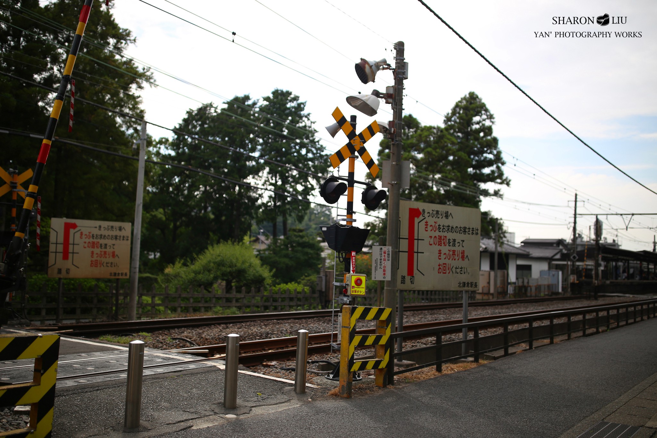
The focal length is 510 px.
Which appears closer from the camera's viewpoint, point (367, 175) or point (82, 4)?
point (82, 4)

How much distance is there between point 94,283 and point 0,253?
8.37m

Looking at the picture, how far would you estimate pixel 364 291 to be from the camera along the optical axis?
333 inches

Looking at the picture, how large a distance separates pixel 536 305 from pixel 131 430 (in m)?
28.8

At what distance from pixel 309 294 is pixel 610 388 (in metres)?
19.9

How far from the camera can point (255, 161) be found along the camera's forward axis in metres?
44.6

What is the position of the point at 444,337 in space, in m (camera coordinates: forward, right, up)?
(14.98, 3.39, -3.45)

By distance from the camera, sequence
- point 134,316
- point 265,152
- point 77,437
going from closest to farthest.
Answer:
point 77,437 < point 134,316 < point 265,152

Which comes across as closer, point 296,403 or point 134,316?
point 296,403

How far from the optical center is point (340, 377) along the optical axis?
711 cm

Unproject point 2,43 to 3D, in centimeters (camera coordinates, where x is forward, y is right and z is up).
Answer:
(2186, -1388, 746)

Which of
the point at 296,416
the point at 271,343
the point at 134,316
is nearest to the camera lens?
the point at 296,416

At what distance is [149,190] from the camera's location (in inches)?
1860

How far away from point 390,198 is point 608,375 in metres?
4.98

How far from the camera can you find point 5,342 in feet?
14.9

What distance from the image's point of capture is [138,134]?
29.0 meters

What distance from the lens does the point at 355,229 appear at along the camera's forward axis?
860 cm

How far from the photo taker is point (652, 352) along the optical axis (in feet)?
39.2

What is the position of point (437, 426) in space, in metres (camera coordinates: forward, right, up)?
(5.87, 1.25, -2.38)

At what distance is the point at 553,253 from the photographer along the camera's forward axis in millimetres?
56969

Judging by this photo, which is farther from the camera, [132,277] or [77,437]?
[132,277]

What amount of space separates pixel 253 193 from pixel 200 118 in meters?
8.48

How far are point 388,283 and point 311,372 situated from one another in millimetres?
2063
